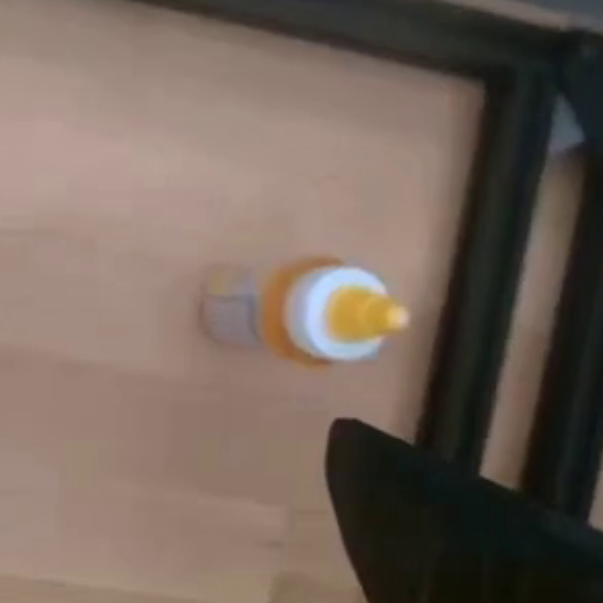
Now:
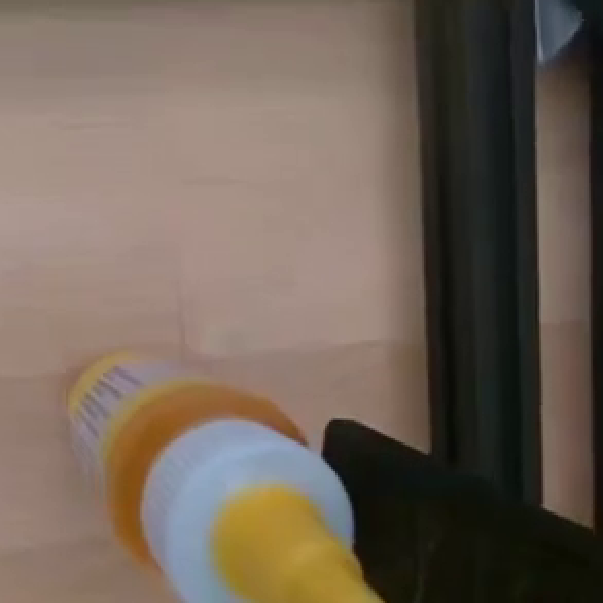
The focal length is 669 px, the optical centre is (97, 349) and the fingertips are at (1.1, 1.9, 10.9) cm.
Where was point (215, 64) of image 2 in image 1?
[347, 108]
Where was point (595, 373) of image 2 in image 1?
[544, 370]
